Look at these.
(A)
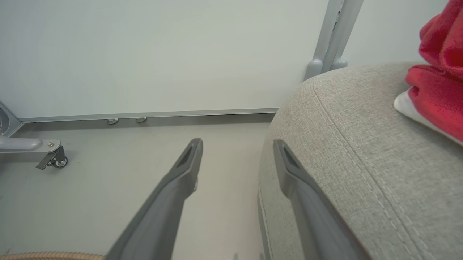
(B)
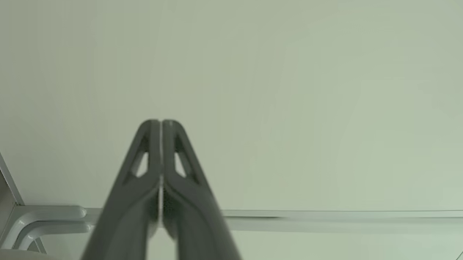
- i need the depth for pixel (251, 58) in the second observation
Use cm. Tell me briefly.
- Approximately 61.7 centimeters.
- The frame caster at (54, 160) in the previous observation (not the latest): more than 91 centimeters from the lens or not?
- No
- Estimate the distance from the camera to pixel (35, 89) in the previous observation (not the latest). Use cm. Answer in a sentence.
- I'd say 48.7 centimeters.
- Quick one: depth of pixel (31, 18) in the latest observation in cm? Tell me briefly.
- Roughly 52.3 centimeters from the viewpoint.
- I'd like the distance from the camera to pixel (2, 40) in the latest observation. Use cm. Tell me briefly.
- About 53.8 centimeters.
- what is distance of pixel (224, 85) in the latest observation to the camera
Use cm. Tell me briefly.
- Close to 64.8 centimeters.
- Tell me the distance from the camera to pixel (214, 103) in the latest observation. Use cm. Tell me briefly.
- Somewhere near 67.0 centimeters.
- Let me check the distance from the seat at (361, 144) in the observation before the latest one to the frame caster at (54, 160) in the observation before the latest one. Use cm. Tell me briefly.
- Roughly 70.4 centimeters.
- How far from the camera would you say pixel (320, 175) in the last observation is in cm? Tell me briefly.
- Looks like 80.8 centimeters.
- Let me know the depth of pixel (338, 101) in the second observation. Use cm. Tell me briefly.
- Estimated at 68.1 centimeters.
